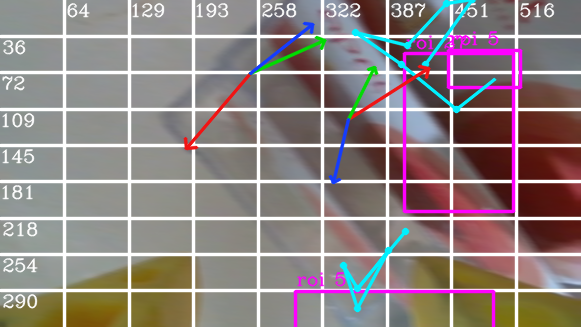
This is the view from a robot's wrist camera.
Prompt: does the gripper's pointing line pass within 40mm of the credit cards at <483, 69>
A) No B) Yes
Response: A

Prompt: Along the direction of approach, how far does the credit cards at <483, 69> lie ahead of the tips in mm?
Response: 10mm.

